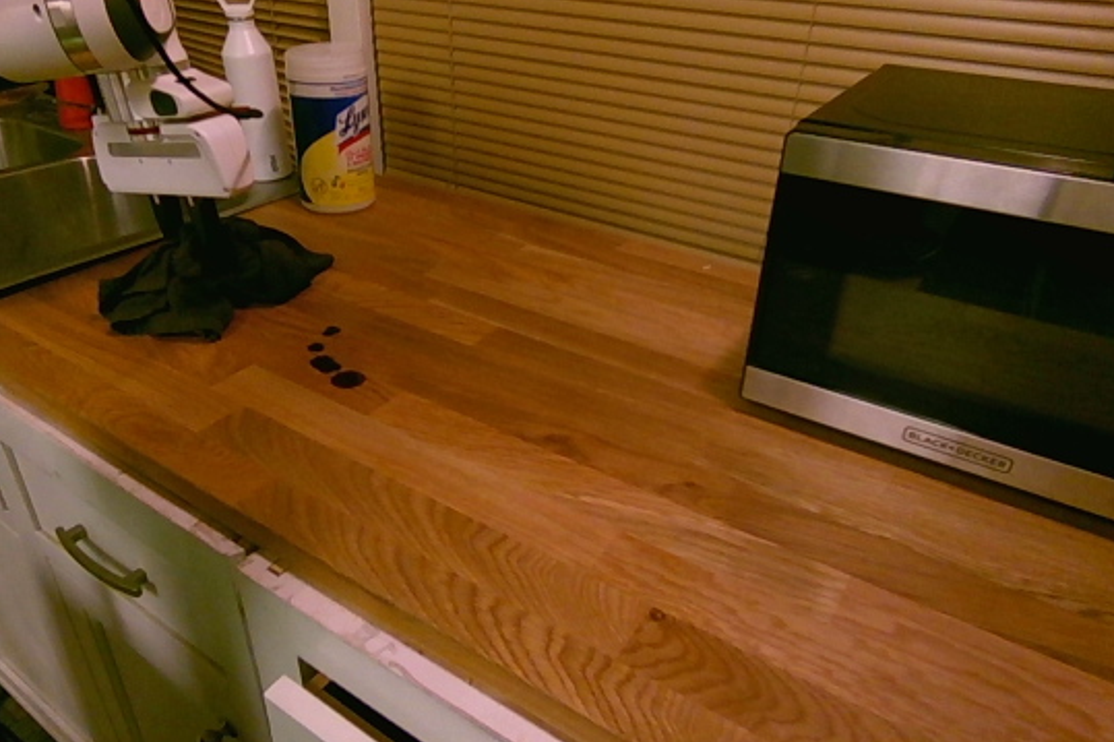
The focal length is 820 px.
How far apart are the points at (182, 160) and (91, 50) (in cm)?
14.0
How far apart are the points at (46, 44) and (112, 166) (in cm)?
20.8
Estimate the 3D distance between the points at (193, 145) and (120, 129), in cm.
10.1
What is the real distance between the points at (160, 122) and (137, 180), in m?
0.10
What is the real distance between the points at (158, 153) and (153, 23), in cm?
15.5
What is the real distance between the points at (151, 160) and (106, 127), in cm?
6.6
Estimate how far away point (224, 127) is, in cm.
76.9
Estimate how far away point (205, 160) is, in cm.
77.5
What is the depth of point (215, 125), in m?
0.76
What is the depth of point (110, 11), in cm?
64.9
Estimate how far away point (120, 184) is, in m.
0.86
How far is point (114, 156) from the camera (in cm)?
84.6
